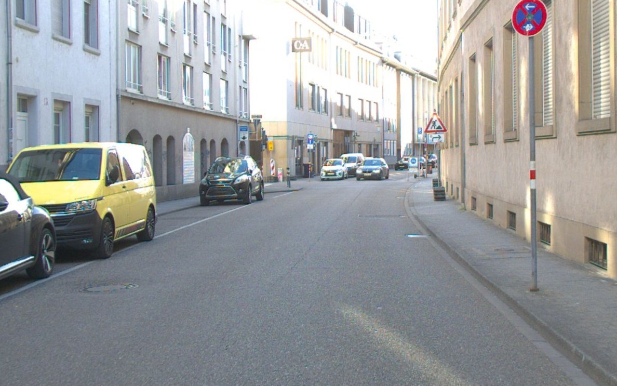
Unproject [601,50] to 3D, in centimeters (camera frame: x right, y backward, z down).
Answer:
(393, -1102, -182)

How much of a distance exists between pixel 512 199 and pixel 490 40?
417 cm

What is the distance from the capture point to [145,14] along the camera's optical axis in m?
29.3

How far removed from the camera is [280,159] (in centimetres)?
5921

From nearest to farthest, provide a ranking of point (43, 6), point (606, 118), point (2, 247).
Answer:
point (2, 247), point (606, 118), point (43, 6)

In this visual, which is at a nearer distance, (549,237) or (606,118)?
(606,118)

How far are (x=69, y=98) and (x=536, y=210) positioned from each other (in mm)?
13279

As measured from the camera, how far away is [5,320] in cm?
872

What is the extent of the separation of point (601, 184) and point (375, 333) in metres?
4.62

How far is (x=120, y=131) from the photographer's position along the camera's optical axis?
2621 centimetres

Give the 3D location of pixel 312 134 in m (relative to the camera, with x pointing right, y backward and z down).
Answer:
(0.29, -57.69, -3.85)

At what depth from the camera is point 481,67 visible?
806 inches

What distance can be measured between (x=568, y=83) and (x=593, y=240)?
2.29 meters

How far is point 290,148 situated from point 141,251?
146 feet

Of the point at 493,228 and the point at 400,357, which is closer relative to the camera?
the point at 400,357

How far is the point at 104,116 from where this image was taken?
81.4 ft

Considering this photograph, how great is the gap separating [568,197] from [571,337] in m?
5.52

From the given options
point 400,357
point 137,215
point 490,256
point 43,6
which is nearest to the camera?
point 400,357

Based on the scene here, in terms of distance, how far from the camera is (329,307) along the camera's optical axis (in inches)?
350

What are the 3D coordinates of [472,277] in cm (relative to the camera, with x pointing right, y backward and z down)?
(226, -1147, 110)

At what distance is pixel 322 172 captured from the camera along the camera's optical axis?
61.1 meters

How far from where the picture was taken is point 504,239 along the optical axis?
15.3 meters
